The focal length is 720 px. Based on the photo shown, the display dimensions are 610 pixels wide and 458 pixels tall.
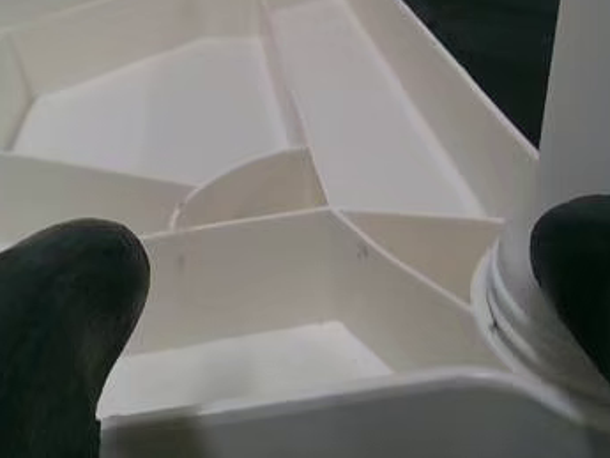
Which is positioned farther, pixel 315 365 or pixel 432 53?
pixel 432 53

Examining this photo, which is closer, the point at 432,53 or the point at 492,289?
the point at 492,289

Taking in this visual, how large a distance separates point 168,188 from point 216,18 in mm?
182

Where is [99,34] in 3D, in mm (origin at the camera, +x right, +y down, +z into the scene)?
(-95, -90, 322)

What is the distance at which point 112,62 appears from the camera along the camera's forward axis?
32.9 cm

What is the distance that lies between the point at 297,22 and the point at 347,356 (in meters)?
0.224

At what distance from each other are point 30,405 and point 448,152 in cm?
17.8

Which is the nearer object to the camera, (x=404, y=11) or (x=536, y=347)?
(x=536, y=347)

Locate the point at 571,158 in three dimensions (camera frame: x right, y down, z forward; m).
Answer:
(0.037, -0.010, 0.100)

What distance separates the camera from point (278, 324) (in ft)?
0.552

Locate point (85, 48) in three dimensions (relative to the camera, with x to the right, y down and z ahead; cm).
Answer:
(-10.1, -8.3, 32.1)

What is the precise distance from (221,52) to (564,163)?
26.1cm

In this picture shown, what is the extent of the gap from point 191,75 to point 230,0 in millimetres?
49

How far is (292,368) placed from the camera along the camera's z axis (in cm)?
15.5

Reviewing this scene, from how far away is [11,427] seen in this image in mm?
63

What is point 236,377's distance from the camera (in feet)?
0.503

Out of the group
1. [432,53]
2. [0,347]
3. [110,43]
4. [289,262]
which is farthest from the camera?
[110,43]

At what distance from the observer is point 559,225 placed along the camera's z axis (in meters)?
0.095

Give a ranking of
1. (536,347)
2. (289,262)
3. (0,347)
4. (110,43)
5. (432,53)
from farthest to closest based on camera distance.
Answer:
(110,43) → (432,53) → (289,262) → (536,347) → (0,347)

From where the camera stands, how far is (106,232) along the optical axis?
9.3cm

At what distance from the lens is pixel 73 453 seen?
7.6 cm

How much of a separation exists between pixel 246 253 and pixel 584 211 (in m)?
0.080

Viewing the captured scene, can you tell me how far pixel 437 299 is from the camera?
0.519ft
